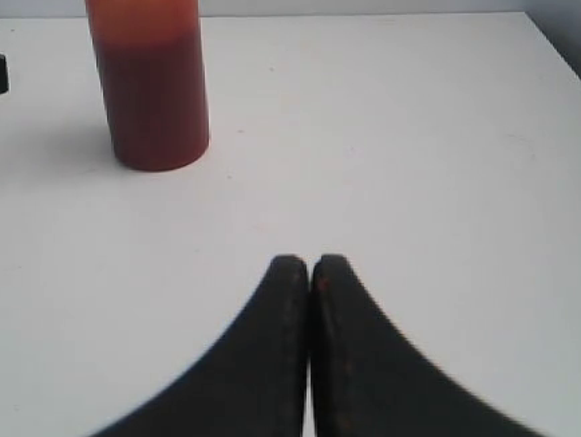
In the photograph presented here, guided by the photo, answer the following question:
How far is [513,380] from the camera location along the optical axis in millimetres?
327

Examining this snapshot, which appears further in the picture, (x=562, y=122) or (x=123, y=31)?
(x=562, y=122)

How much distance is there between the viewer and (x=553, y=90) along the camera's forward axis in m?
0.554

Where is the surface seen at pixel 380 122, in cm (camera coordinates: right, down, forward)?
(7.1, -7.5, 51.4)

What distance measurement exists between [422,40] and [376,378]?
0.602m

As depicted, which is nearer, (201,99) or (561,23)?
(201,99)

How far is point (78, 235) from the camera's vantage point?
0.413 meters

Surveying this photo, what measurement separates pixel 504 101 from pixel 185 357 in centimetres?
34.6

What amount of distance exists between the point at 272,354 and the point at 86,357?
0.281m

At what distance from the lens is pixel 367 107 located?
1.748 ft

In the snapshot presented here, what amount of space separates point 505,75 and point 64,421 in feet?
1.475

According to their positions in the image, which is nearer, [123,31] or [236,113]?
[123,31]

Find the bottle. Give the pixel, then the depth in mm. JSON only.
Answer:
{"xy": [146, 59], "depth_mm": 436}

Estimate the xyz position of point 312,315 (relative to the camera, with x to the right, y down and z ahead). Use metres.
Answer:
(0.003, 0.014, 0.101)

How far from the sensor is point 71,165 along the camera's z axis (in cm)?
47.3

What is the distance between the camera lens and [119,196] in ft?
1.458

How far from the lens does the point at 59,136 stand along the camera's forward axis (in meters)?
0.504

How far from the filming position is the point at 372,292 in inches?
14.65
